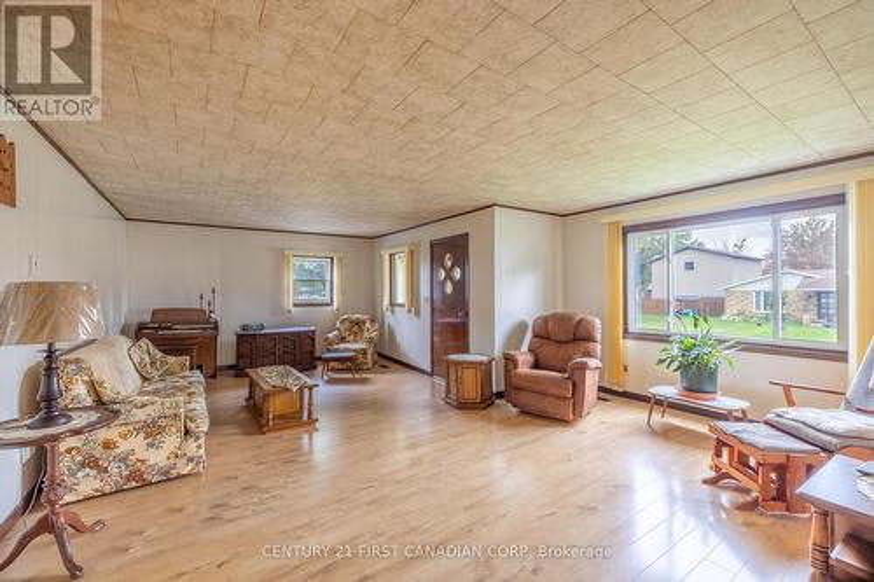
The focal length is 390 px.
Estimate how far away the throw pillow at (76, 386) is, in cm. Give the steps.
Opposite edges: (77, 357), (77, 407)
True size ≈ 31.9 cm
Size in pixels = 407 - 357 = 50 px
Distance = focal length * true size / size in pixels = 390 * 31.9 / 50 = 248.8 cm
